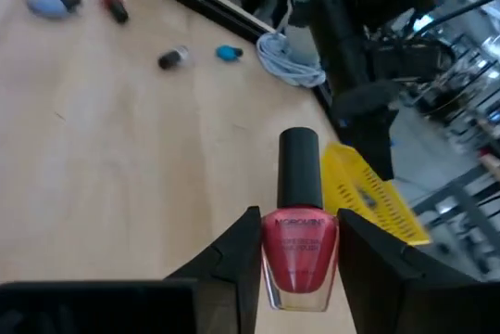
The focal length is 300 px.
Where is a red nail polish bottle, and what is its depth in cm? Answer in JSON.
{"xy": [299, 227], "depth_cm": 9.2}
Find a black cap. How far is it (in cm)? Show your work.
Location: (299, 174)
Edges: (279, 167), (318, 167)
Apparent size = 318 - 279 = 39 px
Actual size: about 1.4 cm
Depth = focal length * actual size / apparent size = 300 * 1.4 / 39 = 10.8 cm
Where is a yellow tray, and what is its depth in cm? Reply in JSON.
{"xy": [343, 189], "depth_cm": 36.3}
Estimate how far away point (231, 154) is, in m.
0.346
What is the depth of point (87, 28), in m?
0.338
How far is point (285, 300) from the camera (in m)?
0.089
